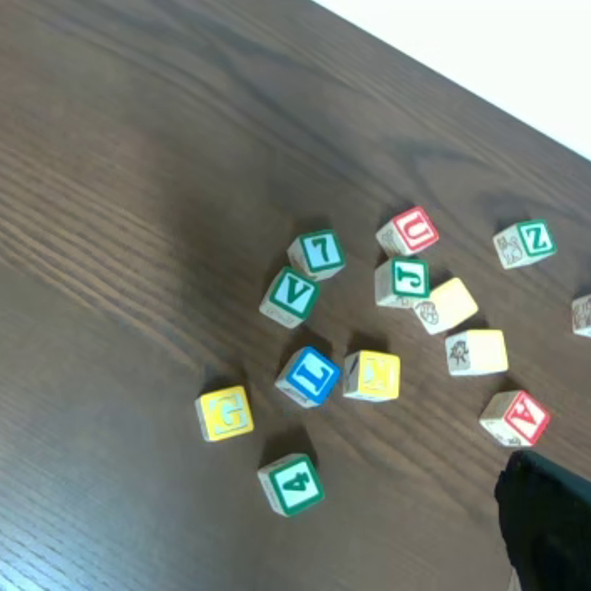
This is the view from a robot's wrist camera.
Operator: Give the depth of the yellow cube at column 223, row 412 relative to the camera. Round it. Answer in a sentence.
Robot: The picture puts the yellow cube at column 223, row 412 at a depth of 35cm.
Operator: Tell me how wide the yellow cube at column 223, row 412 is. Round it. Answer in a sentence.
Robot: From the image, the width of the yellow cube at column 223, row 412 is estimated at 3cm.
